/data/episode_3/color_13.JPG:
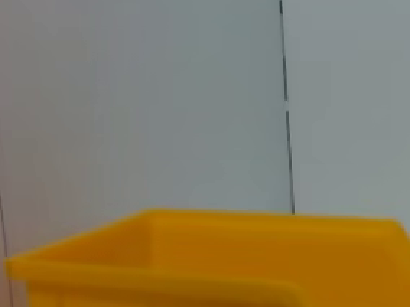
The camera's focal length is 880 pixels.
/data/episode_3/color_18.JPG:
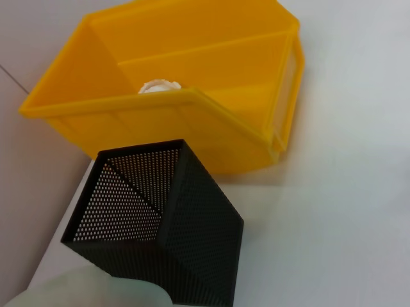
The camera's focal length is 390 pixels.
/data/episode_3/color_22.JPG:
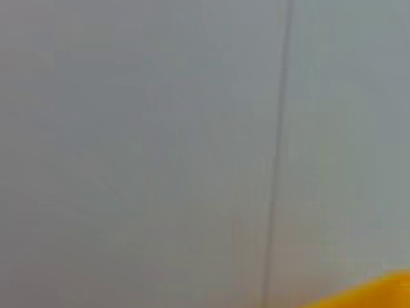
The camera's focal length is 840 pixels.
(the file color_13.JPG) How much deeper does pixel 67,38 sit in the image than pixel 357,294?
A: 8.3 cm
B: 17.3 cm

A: 8.3 cm

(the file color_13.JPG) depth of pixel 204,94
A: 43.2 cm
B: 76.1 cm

B: 76.1 cm

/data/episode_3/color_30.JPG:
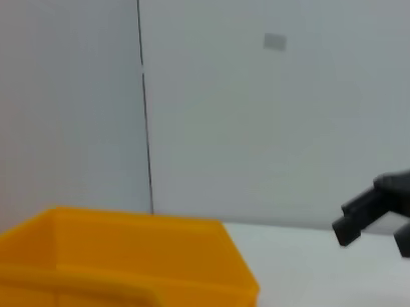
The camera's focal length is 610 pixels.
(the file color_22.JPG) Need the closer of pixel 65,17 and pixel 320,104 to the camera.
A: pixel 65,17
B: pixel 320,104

A: pixel 65,17

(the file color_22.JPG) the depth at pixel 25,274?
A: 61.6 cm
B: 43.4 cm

B: 43.4 cm

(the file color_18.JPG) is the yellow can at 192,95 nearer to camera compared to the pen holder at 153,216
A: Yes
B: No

A: Yes

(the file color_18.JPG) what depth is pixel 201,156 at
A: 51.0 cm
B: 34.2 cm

B: 34.2 cm

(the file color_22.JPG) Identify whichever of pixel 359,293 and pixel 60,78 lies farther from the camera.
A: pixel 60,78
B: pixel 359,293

B: pixel 359,293

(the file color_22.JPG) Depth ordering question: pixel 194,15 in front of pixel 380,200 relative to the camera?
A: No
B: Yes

B: Yes

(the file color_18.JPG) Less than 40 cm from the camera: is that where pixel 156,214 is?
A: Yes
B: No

A: Yes

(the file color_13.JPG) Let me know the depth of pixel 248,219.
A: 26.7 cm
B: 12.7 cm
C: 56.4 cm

C: 56.4 cm

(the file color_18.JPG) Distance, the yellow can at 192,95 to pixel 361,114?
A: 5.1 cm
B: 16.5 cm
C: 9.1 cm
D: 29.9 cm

B: 16.5 cm

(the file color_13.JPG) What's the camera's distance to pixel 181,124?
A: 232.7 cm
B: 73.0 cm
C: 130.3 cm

B: 73.0 cm

